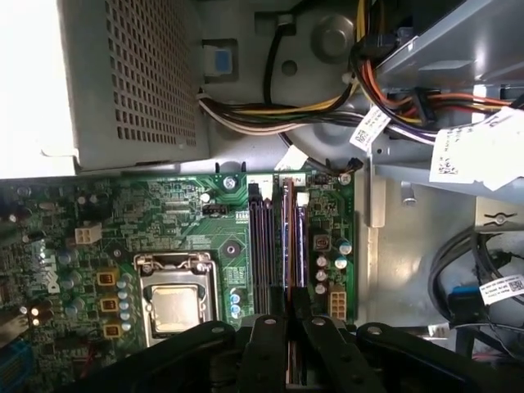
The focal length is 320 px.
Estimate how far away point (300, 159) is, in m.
0.204
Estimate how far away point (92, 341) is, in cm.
22.2
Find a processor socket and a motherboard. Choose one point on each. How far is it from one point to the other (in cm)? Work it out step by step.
Processor socket: at (178, 286), depth ≈ 21.1 cm
Motherboard: at (115, 264), depth ≈ 21.4 cm
Gap in the image plane ≈ 4.5 cm
Depth gap = 21.4 - 21.1 = 0.3 cm
Straight-line distance = √(gap in the image plane² + depth gap²) = √(4.5² + 0.3²) = 4.5 cm
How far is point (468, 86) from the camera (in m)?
0.193
